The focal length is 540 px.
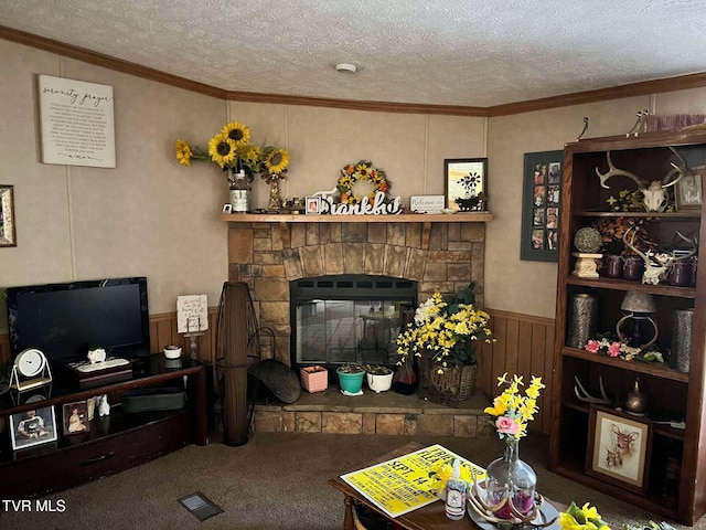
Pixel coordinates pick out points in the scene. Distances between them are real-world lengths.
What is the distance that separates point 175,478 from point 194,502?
11.9 inches

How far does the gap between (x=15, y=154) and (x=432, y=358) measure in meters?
2.87

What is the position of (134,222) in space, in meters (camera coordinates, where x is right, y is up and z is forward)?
(-1.44, 0.28, 3.52)

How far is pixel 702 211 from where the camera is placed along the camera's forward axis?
2621 mm

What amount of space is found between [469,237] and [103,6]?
2.78 meters

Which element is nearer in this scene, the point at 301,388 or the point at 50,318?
the point at 50,318

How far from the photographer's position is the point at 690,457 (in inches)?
106

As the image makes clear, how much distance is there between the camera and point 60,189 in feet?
10.4

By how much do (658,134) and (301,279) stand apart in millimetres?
2535

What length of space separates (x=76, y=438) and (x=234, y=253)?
165 centimetres

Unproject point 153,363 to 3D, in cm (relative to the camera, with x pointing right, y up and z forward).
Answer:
(-128, -64, 346)

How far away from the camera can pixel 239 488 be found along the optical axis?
9.88ft

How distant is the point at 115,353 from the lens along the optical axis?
3408mm

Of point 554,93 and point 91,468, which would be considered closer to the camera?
point 91,468

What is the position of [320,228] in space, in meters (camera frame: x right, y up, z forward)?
(-0.25, 0.28, 4.08)

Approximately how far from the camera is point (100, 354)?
314cm

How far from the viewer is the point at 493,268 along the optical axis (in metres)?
4.05

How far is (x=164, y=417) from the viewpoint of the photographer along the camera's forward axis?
332 centimetres

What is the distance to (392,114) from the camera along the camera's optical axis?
4.03 metres

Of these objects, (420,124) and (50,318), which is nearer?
(50,318)

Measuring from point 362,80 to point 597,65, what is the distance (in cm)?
137
